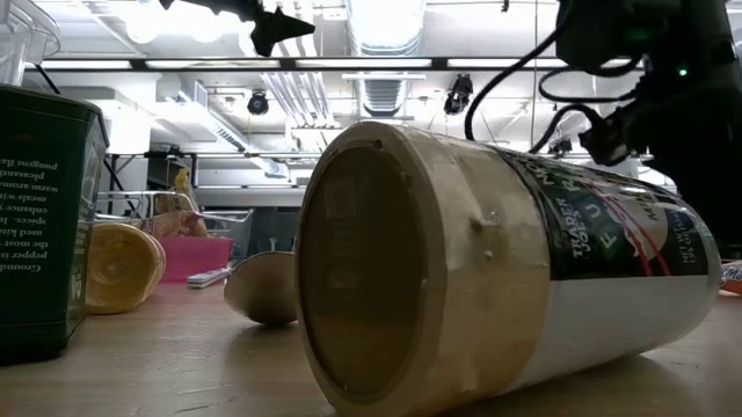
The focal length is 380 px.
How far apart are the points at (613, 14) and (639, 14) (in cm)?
2.3
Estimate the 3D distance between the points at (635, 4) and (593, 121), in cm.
9.2
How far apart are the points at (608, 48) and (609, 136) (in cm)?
7.2
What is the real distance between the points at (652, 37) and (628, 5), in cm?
3.8
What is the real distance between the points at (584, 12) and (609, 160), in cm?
14.0
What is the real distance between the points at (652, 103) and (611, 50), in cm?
5.9
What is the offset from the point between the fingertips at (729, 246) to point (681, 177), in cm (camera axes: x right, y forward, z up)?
-5.1, -1.7, 5.1
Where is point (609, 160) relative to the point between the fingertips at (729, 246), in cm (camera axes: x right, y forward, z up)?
-5.2, 6.5, 7.4
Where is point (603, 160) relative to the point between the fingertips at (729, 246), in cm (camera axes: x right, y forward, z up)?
-6.0, 6.0, 7.3
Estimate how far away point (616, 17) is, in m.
0.264
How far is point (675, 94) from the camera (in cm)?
29.4
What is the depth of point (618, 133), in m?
0.319
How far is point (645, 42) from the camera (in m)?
0.284
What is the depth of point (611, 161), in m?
0.359
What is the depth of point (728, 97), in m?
0.224
